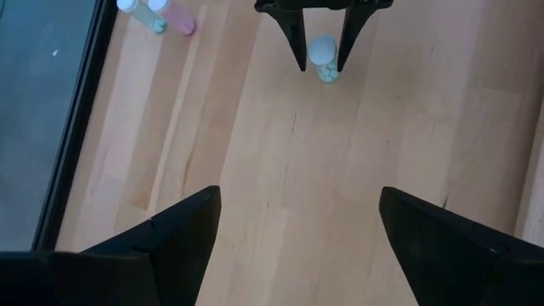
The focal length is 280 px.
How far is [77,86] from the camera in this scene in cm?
40.6

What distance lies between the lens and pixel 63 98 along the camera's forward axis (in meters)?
1.727

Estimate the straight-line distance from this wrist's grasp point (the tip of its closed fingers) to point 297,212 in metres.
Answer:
0.201

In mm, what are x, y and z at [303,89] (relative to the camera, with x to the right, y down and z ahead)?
(33, -76, 318)

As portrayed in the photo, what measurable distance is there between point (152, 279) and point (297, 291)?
26.7 cm

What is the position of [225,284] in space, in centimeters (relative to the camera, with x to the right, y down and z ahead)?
(-5.7, 15.1, 32.1)

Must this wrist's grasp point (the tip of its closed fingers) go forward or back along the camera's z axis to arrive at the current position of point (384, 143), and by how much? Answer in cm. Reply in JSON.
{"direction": "forward", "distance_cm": 17.6}

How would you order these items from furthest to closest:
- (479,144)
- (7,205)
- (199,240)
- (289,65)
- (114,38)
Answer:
(7,205), (114,38), (289,65), (479,144), (199,240)

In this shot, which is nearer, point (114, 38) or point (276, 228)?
point (276, 228)

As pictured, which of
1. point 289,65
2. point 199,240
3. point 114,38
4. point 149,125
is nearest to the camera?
point 199,240

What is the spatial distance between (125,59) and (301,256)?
0.372 meters

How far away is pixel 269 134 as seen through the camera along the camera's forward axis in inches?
12.79

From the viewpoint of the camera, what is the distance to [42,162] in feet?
5.639

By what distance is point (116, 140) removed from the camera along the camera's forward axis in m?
0.395

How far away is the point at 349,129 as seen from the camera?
0.976ft

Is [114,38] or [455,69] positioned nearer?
[455,69]

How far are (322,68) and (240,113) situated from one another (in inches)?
4.66

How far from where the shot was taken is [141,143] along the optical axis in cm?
38.1

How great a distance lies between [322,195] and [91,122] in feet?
1.187

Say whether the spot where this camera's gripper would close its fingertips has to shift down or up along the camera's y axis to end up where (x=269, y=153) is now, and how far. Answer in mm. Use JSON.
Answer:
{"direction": "up", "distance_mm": 22}

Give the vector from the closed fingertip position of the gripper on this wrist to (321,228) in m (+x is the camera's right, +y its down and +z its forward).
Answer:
(0.041, 0.059, 0.186)

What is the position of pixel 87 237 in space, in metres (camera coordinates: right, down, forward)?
(-0.270, 0.118, 0.392)

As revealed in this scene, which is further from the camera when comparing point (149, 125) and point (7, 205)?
point (7, 205)

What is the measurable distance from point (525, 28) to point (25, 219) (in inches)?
92.71

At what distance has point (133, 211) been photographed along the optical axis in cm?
37.3

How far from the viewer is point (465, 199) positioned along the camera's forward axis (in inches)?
10.14

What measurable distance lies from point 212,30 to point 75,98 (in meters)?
0.233
